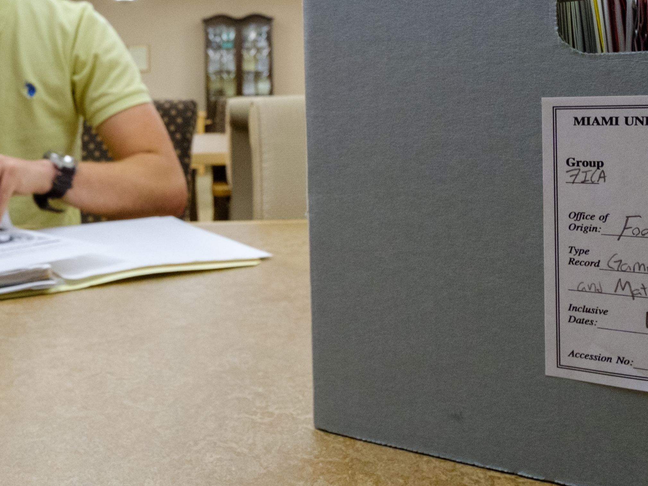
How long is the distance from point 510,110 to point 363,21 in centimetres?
7

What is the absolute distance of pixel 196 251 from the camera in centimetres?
76

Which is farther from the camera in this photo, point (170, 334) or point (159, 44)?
point (159, 44)

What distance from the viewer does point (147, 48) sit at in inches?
309

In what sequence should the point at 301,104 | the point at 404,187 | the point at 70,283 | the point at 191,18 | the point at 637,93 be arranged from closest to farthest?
1. the point at 637,93
2. the point at 404,187
3. the point at 70,283
4. the point at 301,104
5. the point at 191,18

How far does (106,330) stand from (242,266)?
23 cm

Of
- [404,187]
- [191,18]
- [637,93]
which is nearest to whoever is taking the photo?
[637,93]

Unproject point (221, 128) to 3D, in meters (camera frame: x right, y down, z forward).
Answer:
(-0.88, -0.98, 6.19)

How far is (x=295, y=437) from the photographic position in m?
0.33

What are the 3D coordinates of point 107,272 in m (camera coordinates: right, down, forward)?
(-0.20, 0.03, 0.67)

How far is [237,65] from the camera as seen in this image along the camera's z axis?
782 centimetres

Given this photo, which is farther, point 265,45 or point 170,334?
point 265,45

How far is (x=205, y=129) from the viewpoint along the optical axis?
7.68 metres

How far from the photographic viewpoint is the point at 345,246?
30 centimetres

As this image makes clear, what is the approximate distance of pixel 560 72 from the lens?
25 centimetres

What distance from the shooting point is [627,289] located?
253 mm

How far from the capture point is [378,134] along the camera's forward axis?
0.96 ft

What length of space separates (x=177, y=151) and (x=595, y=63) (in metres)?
2.60

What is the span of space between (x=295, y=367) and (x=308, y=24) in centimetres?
21

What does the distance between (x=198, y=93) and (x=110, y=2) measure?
4.40 feet

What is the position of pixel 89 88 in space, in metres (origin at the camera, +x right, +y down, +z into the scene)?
(-0.44, -0.29, 1.34)

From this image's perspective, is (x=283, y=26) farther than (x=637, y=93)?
Yes

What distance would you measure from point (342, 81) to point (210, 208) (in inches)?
200
